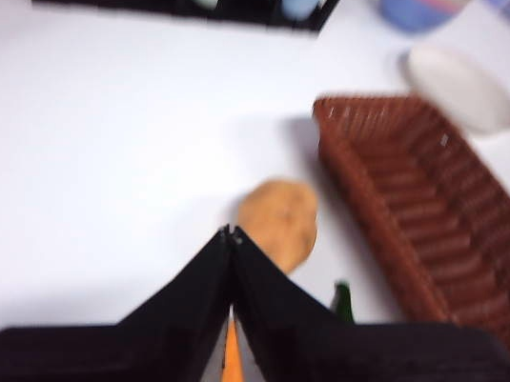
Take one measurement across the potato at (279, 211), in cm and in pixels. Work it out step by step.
Actual size ≈ 6.7 cm
Edges: (255, 187), (314, 246)
Size in the image = √((314 - 255)² + (246 - 187)²) = 83 px
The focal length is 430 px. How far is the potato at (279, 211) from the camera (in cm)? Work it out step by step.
Depth = focal length · actual size / size in the image = 430 · 6.7 / 83 = 34.7 cm
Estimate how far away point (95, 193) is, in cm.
35.8
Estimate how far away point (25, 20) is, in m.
0.455
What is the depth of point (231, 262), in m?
0.110
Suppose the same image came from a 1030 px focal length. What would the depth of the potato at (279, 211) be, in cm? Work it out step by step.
Depth = focal length · actual size / size in the image = 1030 · 6.7 / 83 = 83.1 cm
